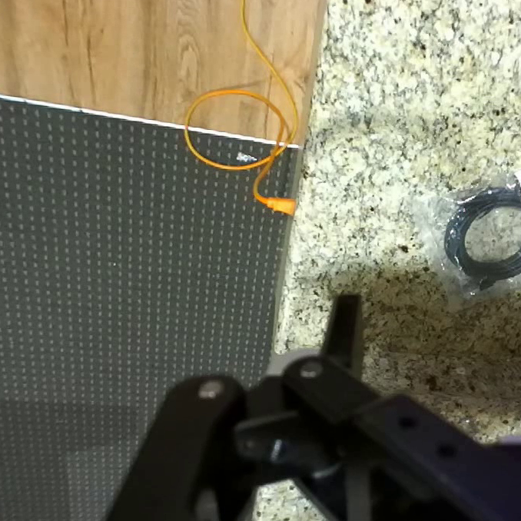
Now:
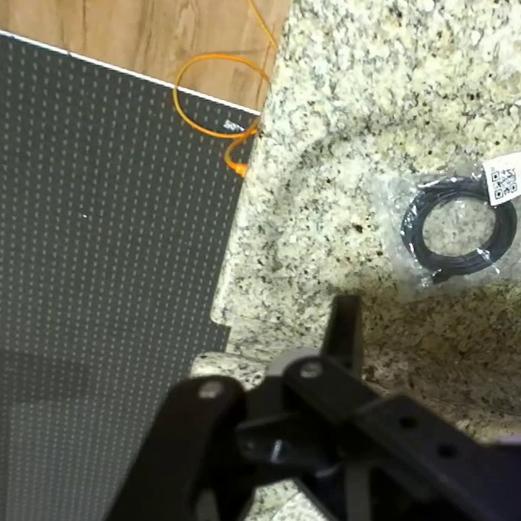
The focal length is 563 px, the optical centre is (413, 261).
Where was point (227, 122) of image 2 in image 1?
[239, 154]
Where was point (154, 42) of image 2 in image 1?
[160, 88]
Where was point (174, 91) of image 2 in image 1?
[185, 132]
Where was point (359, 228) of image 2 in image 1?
[404, 248]
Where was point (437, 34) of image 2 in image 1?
[460, 60]
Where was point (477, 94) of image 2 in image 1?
[502, 110]
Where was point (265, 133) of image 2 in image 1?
[309, 173]
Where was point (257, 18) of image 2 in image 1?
[255, 50]
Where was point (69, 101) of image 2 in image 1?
[86, 156]
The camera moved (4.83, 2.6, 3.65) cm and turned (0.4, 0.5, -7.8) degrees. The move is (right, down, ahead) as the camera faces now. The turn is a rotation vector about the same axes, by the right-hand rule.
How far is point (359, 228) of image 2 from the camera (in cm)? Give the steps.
Match in image 1: (404, 248)
Lens distortion: small
Without the rotation = (404, 248) rotated by (-0.4, -0.5, 7.8) degrees = (401, 250)
Parallax in x = 401 - 359 = 42 px
Pixels from centre = 401 - 413 = -12 px
Depth = (focal length × move right - pixels from centre × move ahead) / parallax = (563 × 4.83 - (-12) × 3.65) / 42 = (2719.29 - (-43.8)) / 42 = 2763.09 / 42 = 65.8 cm
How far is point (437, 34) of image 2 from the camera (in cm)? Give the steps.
Match in image 1: (460, 60)
Lens distortion: small
Without the rotation = (460, 60) rotated by (-0.4, -0.5, 7.8) degrees = (481, 72)
Parallax in x = 481 - 437 = 44 px
Pixels from centre = 481 - 413 = 68 px
Depth = (focal length × move right - pixels from centre × move ahead) / parallax = (563 × 4.83 - 68 × 3.65) / 44 = (2719.29 - 248.2) / 44 = 2471.09 / 44 = 56.2 cm
